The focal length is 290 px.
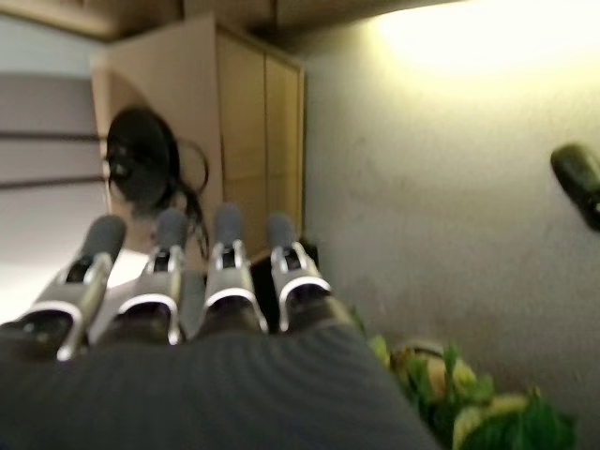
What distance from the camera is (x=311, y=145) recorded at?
1.973ft

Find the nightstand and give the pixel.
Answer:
(254, 141)

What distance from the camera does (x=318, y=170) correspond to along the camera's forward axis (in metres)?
0.602

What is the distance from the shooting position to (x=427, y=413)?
466 millimetres

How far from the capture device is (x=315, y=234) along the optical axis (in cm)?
63.1
